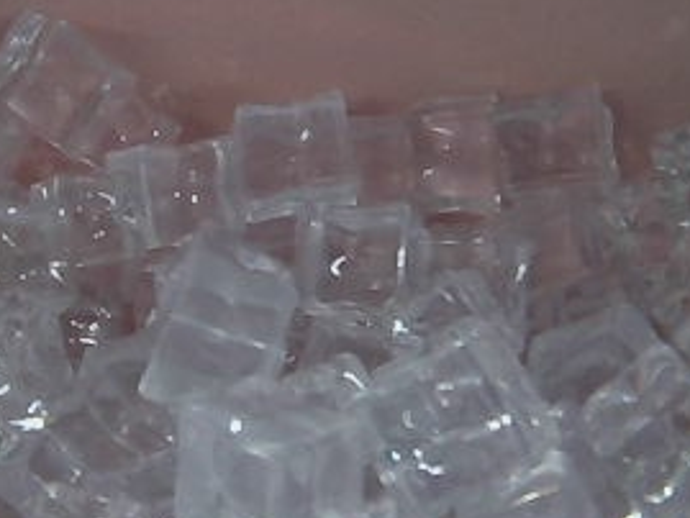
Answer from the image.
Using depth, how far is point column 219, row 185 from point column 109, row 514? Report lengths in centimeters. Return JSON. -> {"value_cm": 7.1}
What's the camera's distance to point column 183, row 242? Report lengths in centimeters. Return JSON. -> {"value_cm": 22.1}
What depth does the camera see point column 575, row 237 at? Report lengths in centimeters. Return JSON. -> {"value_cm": 24.1}
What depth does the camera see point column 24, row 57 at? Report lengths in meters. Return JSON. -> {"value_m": 0.237}
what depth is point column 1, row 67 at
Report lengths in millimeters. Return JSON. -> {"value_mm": 233}
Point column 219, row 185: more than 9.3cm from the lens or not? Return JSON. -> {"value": true}
